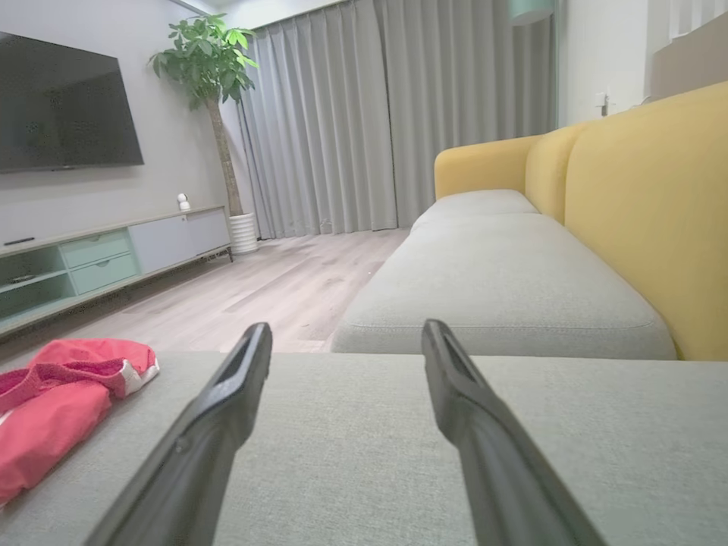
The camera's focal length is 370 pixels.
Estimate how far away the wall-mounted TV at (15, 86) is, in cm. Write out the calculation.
Real size ≈ 75.9 cm
Edges: (12, 34), (20, 171)
Size in pixels = √((20 − 12)² + (171 − 34)²) = 137 px
Depth = focal length × real size / size in pixels = 370 × 75.9 / 137 = 205.0 cm
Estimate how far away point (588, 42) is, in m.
2.09
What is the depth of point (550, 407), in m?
0.33
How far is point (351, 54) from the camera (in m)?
3.48
